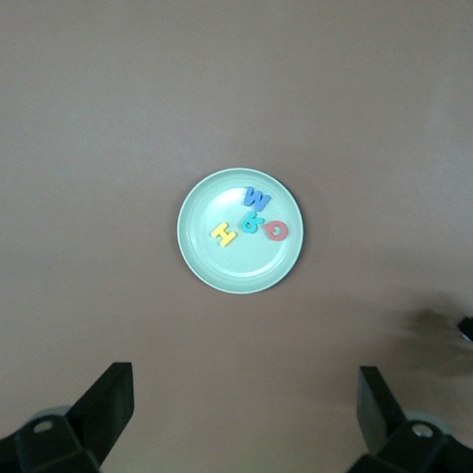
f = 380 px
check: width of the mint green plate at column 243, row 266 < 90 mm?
Nope
